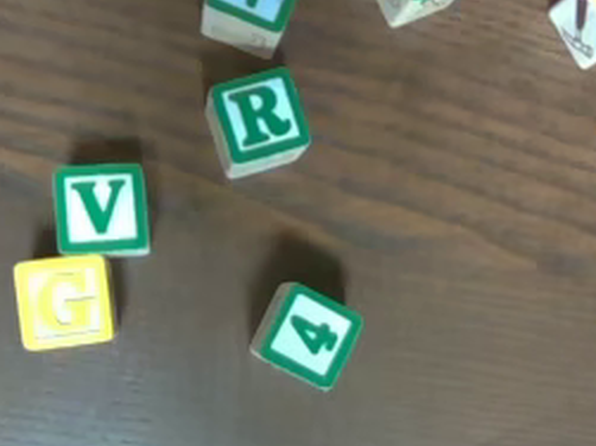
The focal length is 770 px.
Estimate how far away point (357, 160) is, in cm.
31.4
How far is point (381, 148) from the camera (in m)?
0.32
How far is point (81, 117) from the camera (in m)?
0.29
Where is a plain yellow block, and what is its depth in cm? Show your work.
Position in the image: (58, 283)
Edges: (17, 307), (109, 298)
Span in pixels = sqrt((109 - 17)^2 + (307 - 298)^2) = 92 px
Actual span: about 3.1 cm
Depth = focal length * actual span / span in pixels = 770 * 3.1 / 92 = 25.9 cm
